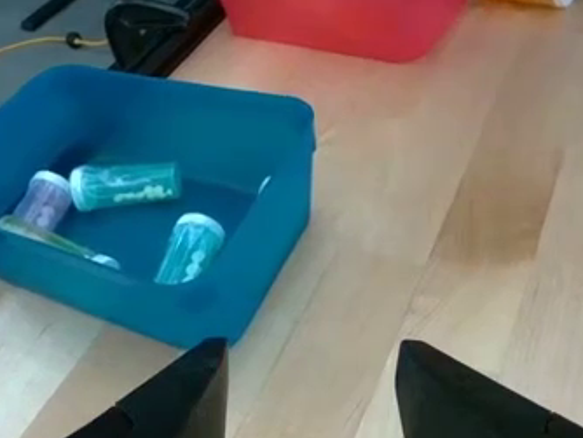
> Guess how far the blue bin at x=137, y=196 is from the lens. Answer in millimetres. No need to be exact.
340
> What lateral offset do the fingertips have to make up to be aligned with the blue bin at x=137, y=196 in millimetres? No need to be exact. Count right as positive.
-87
